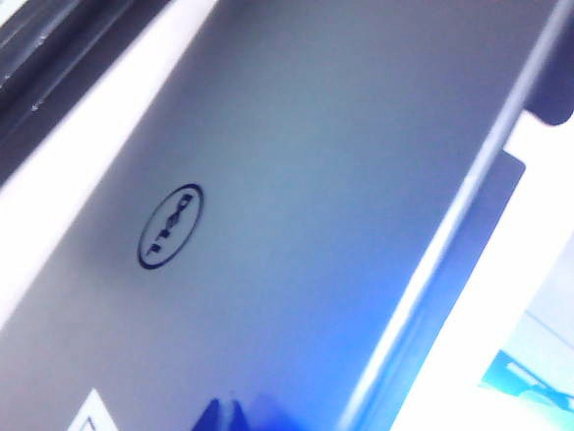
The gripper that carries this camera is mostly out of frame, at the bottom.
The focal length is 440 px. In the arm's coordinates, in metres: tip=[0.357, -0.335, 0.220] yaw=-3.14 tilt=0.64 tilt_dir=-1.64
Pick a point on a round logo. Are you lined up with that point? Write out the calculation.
Round logo: pixel (171, 225)
Where the gripper would land if lowered straight down: (226, 400)
Error right in the picture ≈ -0.026 m
Error up in the picture ≈ 0.052 m
Picture right, in the arm's axes = (cos(yaw), sin(yaw)) = (cos(-3.14), sin(-3.14)) = (-1.000, -0.002)
Picture up, in the arm's axes = (-sin(yaw), cos(yaw)) = (0.002, -1.000)
Move = error right × picture right + error up × picture up = -0.026 × (-1.000, -0.002) + 0.052 × (0.002, -1.000) = (0.026, -0.052) m
Goal = tip + move = (0.357, -0.335) + (0.026, -0.052) = (0.383, -0.387) m
Distance to move = √(0.026² + (-0.052)²) = 0.058 m
Lined up (within 0.02 m)? 0.058 ≥ 0.02, so no
